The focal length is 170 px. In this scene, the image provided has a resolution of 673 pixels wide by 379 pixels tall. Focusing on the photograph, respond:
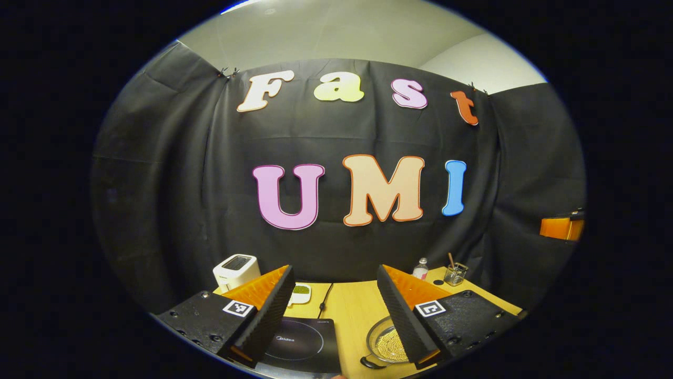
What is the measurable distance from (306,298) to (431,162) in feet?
2.826

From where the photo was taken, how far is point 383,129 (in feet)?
2.237

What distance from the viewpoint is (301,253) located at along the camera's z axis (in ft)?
2.287

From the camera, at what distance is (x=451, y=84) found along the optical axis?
66.3cm

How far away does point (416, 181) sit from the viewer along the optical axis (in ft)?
2.249

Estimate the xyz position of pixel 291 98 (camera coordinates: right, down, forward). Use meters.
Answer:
(-0.222, -0.518, 0.684)

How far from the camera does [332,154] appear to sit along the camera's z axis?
67.9 cm

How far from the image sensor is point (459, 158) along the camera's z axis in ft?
2.261

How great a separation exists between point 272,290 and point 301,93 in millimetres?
872

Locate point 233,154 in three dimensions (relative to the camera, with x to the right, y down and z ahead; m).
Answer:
(-0.507, -0.209, 0.695)

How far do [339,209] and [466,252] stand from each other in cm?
88.4

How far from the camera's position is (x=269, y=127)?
687 mm

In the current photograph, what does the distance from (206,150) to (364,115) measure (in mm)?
832

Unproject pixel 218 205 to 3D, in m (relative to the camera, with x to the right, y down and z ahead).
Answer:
(-0.592, 0.076, 0.688)

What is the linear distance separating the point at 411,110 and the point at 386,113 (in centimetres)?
14.3

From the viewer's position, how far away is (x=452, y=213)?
0.710 metres

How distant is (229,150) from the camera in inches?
27.29

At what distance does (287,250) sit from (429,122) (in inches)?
38.28
